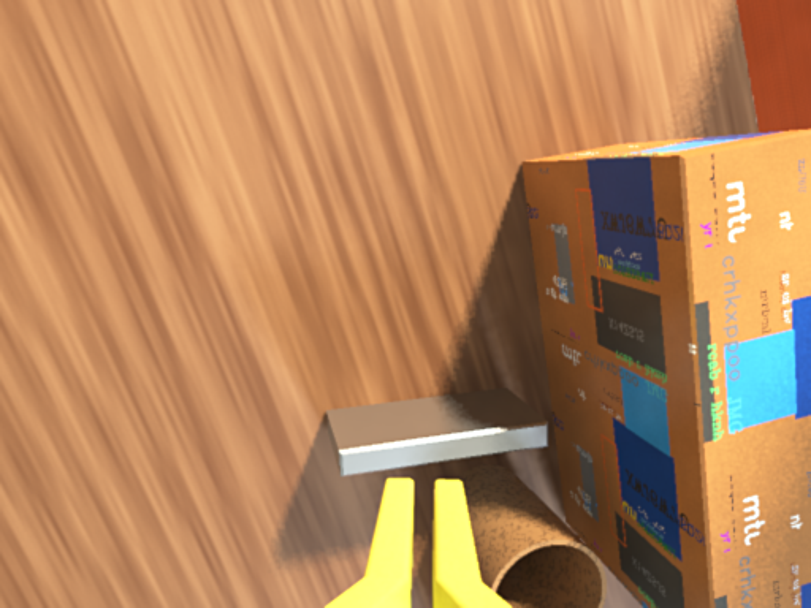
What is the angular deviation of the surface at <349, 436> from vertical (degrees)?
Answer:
0°
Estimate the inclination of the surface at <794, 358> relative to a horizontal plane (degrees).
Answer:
0°
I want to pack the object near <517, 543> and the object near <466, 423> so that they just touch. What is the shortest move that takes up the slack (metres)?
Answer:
0.02 m
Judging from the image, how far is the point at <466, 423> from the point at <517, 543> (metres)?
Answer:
0.04 m
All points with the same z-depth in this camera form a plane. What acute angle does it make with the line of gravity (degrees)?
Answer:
73°
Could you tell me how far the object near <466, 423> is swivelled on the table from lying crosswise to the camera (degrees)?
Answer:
3°
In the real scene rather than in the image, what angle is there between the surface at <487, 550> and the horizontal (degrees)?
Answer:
89°
